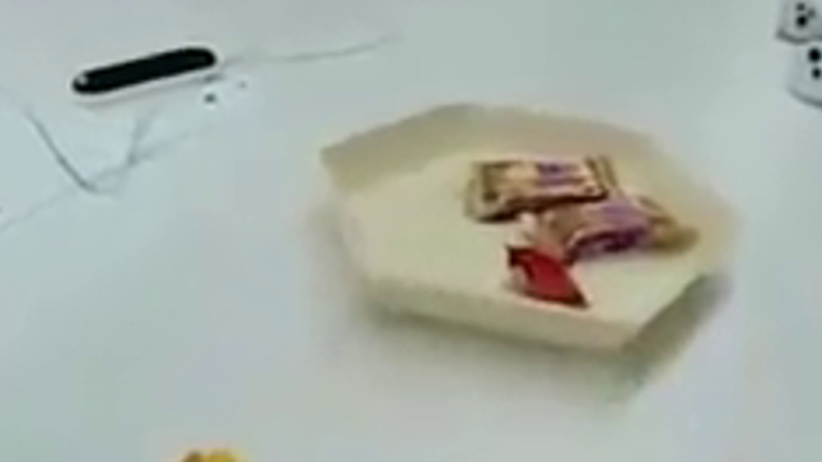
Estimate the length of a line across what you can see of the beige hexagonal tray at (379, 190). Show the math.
Physical span: about 21.4 cm
Edge pixels: (334, 196), (728, 256)
Apparent span = sqrt((728 - 334)^2 + (256 - 196)^2) = 399 px
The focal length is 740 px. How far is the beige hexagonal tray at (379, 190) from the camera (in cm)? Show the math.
Depth = focal length * physical span / apparent span = 740 * 21.4 / 399 = 39.7 cm
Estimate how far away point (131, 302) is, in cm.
32.0
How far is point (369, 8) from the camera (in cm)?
75.3
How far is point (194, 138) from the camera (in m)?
0.469
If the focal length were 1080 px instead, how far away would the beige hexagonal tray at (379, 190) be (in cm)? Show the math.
Depth = focal length * physical span / apparent span = 1080 * 21.4 / 399 = 57.9 cm
